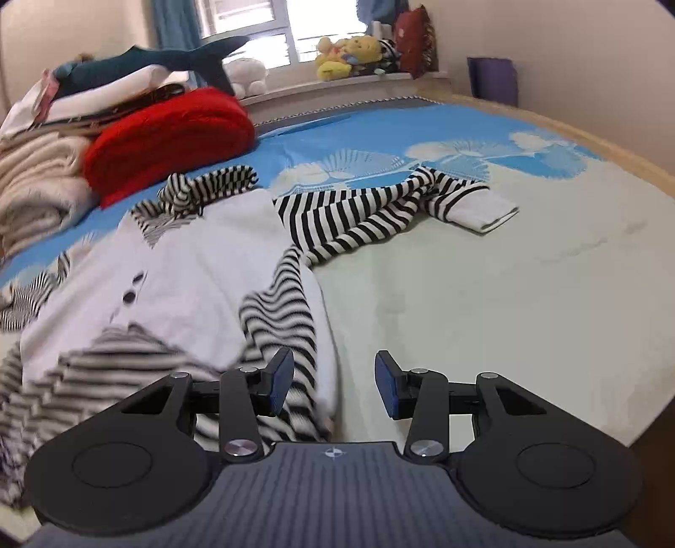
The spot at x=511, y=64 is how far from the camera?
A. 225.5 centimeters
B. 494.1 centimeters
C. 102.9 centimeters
C. 102.9 centimeters
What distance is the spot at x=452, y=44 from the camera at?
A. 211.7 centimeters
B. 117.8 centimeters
B. 117.8 centimeters
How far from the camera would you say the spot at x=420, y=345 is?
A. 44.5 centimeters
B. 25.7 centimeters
B. 25.7 centimeters
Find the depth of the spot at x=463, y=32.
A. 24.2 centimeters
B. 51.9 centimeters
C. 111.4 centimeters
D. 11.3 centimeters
C. 111.4 centimeters
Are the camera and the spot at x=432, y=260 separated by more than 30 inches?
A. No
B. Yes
A. No
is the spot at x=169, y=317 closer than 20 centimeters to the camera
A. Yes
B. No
B. No
